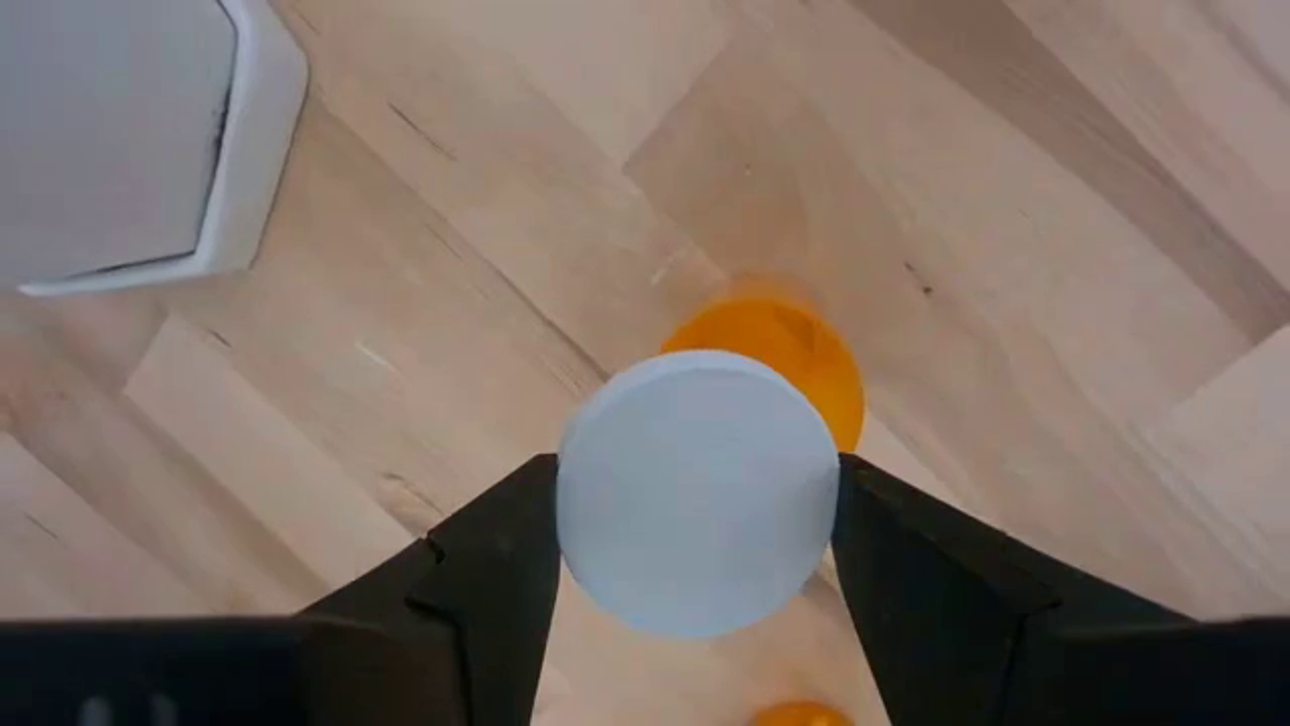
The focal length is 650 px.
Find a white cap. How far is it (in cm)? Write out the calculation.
Position in the image: (696, 482)
Opposite edges: (697, 351), (697, 636)
Size in pixels = 636 - 351 = 285 px
Real size: about 4.6 cm
Depth = focal length * real size / size in pixels = 650 * 4.6 / 285 = 10.5 cm
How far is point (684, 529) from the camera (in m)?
0.100
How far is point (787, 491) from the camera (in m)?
0.100
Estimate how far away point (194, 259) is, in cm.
18.5
